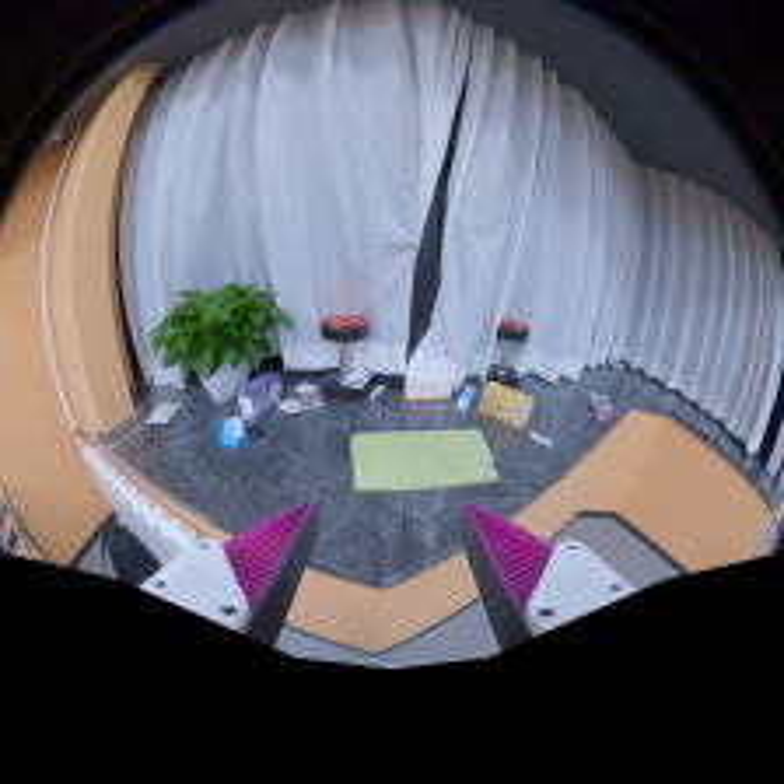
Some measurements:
The dark grey marbled table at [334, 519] or the potted green plant: which one is farther away from the camera?

potted green plant

Whats the length of the light green towel
(Unit: millimeters)

370

From the dark grey marbled table, how far is the tan box at [509, 404] in millimeters?

660

